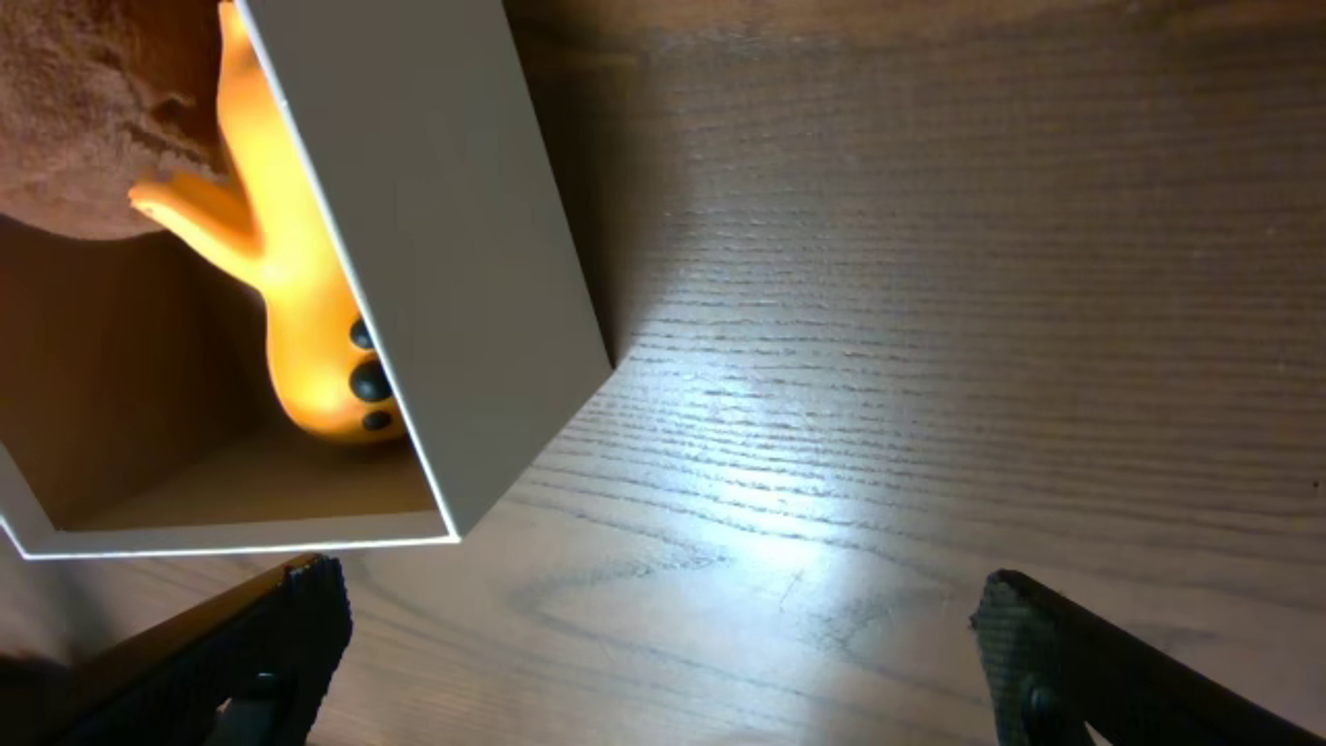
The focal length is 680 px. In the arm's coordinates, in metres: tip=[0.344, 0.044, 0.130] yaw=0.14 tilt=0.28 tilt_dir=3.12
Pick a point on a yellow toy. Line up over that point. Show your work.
Yellow toy: pixel (251, 224)
Where the gripper would land: (776, 320)
Error right in the image ≈ -0.145 m
Error up in the image ≈ 0.035 m
Image right, in the arm's axes = (cos(yaw), sin(yaw)) = (cos(0.14), sin(0.14)) = (0.990, 0.140)
Image up, in the arm's axes = (-sin(yaw), cos(yaw)) = (-0.140, 0.990)
Move = error right × image right + error up × image up = -0.145 × (0.990, 0.140) + 0.035 × (-0.140, 0.990) = (-0.148, 0.014) m
Goal = tip + move = (0.344, 0.044) + (-0.148, 0.014) = (0.196, 0.058) m
Length of the move = √((-0.148)² + 0.014²) = 0.149 m
Lined up already (within 0.02 m)? 0.149 ≥ 0.02, so no
